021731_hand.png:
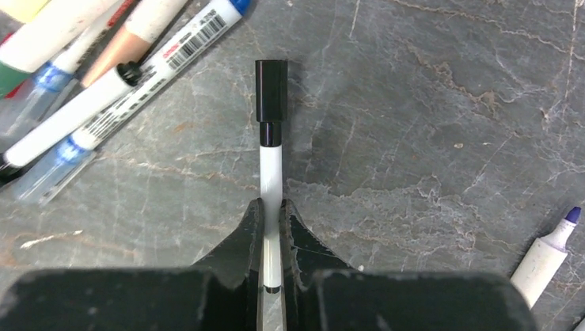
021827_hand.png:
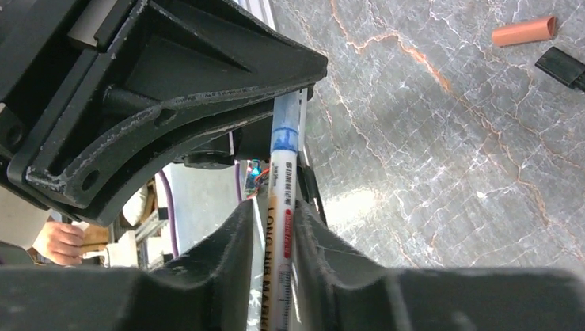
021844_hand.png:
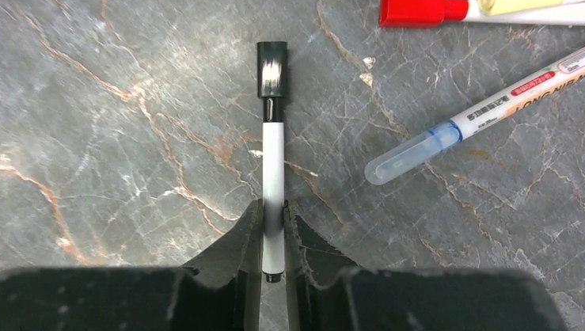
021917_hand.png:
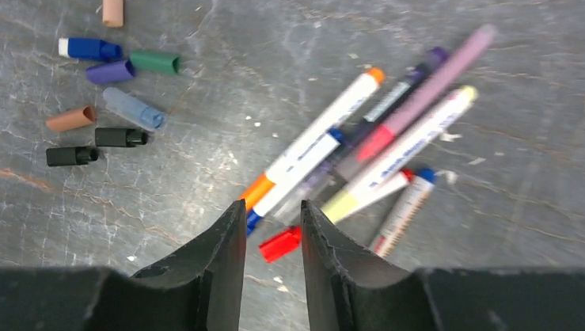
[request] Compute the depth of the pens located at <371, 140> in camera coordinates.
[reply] About 8.2 inches.
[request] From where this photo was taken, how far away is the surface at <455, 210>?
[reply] About 8.4 inches.
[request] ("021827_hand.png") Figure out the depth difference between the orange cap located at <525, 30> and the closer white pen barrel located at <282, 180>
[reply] About 3.0 inches.
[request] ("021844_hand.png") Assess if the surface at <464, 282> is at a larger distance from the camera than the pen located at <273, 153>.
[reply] No.
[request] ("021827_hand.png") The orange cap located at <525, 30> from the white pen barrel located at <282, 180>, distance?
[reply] About 7.3 inches.
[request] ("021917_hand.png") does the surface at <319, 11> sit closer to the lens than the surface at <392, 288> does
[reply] No.
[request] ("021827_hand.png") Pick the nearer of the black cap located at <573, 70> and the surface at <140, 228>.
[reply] The black cap located at <573, 70>.
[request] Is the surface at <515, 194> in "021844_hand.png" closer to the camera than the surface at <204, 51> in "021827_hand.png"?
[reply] No.
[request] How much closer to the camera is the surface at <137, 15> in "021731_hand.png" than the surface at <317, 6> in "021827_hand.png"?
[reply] 10.0 inches.
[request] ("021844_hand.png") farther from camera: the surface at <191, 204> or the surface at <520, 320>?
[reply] The surface at <191, 204>.
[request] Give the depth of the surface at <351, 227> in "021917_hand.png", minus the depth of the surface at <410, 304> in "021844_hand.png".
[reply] 7.4 inches.
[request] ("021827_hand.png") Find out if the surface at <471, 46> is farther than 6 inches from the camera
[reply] Yes.
